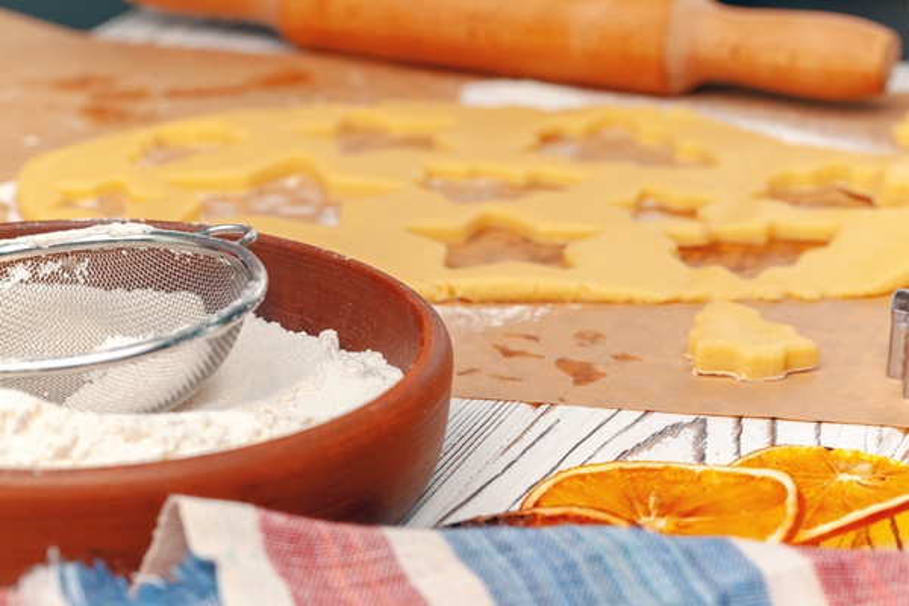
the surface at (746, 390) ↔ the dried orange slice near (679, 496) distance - 10.8 centimetres
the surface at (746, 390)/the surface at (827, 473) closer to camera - the surface at (827, 473)
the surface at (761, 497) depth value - 47.2 centimetres
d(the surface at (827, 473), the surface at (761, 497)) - 3.1 centimetres
